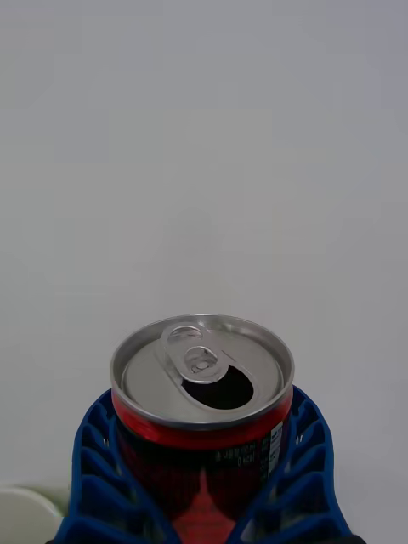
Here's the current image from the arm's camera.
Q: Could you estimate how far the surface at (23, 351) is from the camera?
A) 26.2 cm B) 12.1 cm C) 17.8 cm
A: A) 26.2 cm
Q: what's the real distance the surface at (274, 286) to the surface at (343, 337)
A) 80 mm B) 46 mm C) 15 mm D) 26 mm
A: A) 80 mm
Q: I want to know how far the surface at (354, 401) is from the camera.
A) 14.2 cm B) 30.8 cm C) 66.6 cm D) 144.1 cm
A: B) 30.8 cm
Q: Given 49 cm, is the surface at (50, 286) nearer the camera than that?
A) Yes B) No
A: A) Yes
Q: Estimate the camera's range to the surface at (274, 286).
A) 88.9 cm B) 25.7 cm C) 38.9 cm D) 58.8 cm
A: B) 25.7 cm
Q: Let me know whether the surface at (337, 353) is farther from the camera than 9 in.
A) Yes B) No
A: A) Yes
